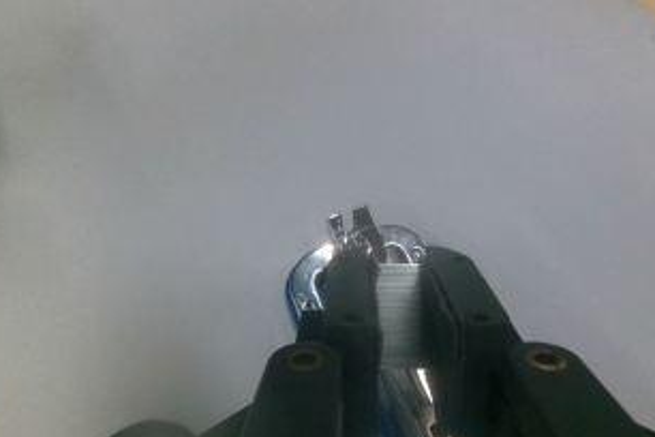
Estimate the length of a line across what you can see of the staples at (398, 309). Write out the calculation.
Physical span: about 2.2 cm
Edge pixels: (398, 264), (398, 367)
Span in the image = 367 - 264 = 103 px
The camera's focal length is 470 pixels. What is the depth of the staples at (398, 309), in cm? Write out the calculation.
Depth = focal length * physical span / span in the image = 470 * 2.2 / 103 = 10.0 cm
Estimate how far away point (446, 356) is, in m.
0.081
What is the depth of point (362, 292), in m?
0.085
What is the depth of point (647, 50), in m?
0.234
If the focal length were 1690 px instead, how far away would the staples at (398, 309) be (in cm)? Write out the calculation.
Depth = focal length * physical span / span in the image = 1690 * 2.2 / 103 = 36.1 cm
